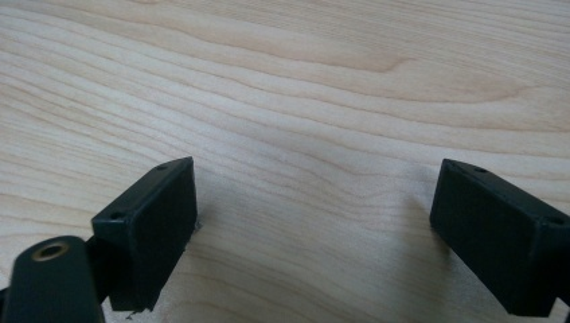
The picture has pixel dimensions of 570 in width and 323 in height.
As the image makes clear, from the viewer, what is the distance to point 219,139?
0.381 feet

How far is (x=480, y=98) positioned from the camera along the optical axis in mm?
124

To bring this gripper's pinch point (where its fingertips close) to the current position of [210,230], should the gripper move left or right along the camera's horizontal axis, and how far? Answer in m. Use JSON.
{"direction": "left", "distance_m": 0.034}

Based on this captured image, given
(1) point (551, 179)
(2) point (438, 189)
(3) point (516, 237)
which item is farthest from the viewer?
(1) point (551, 179)

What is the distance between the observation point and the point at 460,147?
0.113 meters

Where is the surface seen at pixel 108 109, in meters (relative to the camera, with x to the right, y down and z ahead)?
(-0.075, -0.022, 0.124)

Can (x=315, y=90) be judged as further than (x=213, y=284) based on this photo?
Yes

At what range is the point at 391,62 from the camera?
13.4cm

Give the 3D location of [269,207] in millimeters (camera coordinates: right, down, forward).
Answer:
(-5, 16, 103)

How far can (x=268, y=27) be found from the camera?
0.146 metres

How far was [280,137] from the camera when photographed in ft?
0.380

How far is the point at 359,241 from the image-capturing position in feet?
0.318

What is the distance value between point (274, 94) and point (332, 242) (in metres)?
0.066

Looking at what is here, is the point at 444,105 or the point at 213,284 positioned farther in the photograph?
the point at 444,105

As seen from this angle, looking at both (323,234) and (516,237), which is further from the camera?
(323,234)

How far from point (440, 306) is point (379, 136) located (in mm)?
61

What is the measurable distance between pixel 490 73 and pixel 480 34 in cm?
2.6

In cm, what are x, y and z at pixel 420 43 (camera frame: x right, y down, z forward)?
(6.5, -5.6, 14.0)

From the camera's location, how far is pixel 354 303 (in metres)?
0.088

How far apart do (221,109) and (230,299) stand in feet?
0.239

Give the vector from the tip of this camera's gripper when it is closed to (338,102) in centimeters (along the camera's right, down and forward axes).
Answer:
(1.4, -3.1, 1.1)

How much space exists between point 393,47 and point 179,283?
0.134 m

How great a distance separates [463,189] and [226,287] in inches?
2.90

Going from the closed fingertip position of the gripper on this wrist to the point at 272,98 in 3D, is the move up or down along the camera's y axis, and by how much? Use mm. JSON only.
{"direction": "up", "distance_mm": 33}

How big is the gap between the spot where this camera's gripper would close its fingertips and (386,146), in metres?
0.033

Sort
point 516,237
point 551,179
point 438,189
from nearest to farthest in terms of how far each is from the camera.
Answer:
point 516,237
point 438,189
point 551,179

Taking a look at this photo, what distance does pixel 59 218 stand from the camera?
0.102m
